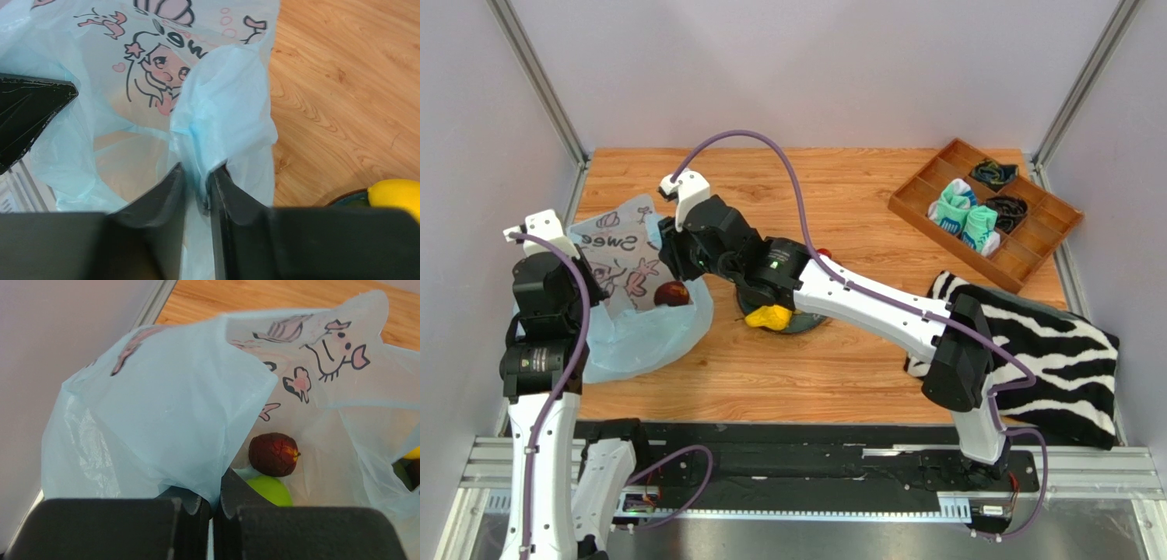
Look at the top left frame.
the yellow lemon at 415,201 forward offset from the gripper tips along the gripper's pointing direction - 3.7 cm
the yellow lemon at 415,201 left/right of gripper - right
